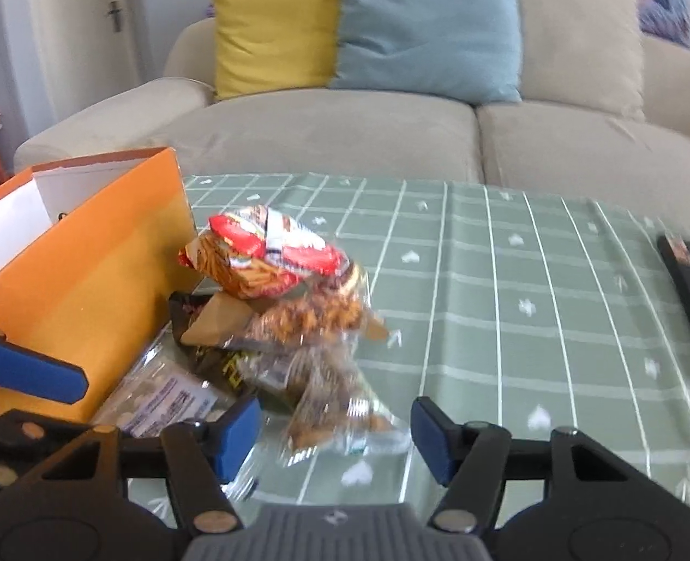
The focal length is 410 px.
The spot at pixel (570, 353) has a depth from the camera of 9.4 inches.
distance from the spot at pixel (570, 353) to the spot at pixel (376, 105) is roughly 24.6 inches
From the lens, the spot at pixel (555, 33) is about 29.2 inches away.
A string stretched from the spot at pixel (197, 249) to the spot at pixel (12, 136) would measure 98.7 inches.
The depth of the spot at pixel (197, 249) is 10.3 inches.
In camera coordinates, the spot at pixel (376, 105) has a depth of 28.6 inches.
